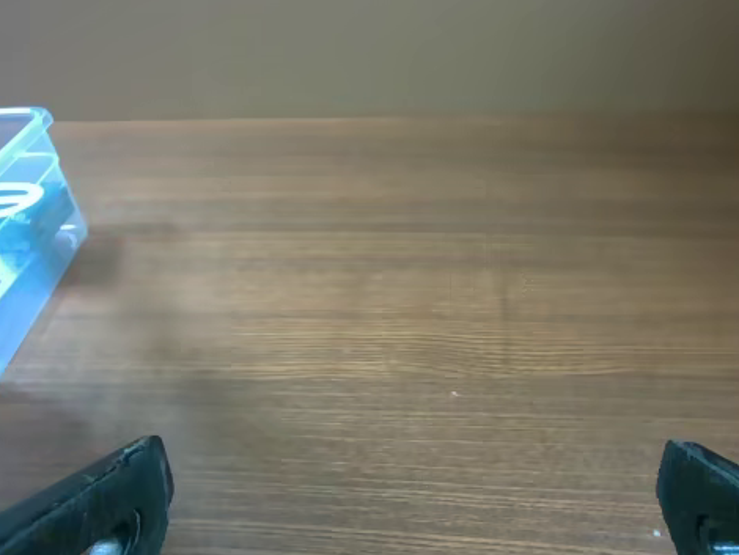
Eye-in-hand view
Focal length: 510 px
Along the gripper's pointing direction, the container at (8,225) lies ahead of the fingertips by 8.8 in.
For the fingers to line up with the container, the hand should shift 10.3 in left.
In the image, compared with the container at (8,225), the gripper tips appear lower.
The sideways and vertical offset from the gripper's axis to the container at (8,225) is 10.3 in left and 1.2 in down.
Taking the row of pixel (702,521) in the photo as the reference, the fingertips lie above it.
